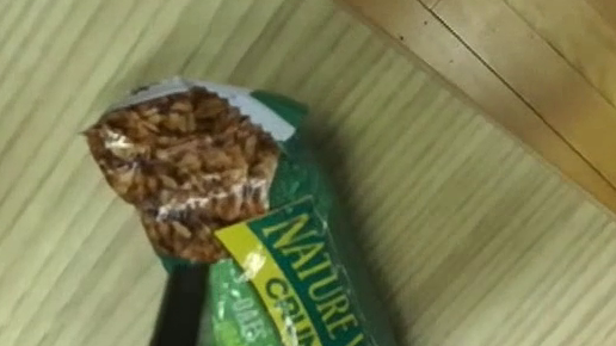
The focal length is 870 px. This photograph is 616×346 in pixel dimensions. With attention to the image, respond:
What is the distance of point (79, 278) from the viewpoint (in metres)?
0.226

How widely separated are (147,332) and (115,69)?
0.069 metres

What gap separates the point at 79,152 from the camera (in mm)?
220

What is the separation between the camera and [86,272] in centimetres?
22.6

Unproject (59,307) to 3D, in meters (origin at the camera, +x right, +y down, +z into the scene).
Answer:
(-0.066, 0.036, 0.228)

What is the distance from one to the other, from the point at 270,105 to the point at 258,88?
0.97 inches

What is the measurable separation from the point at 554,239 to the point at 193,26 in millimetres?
104

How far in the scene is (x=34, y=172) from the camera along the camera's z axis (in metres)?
0.221

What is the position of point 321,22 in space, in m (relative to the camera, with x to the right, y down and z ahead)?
(0.003, -0.037, 0.212)

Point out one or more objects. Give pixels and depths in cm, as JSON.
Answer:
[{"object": "green wrapper", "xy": [309, 303], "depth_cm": 19.8}]

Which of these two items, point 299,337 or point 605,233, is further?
point 605,233

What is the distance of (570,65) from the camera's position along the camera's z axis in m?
0.927

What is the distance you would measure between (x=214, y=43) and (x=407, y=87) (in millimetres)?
49

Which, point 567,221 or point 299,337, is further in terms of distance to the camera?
point 567,221

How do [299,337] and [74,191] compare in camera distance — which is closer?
[299,337]

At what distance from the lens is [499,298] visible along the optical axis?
22.3 centimetres

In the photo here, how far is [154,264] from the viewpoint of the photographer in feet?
0.737

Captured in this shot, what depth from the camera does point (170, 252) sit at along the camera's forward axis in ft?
0.658
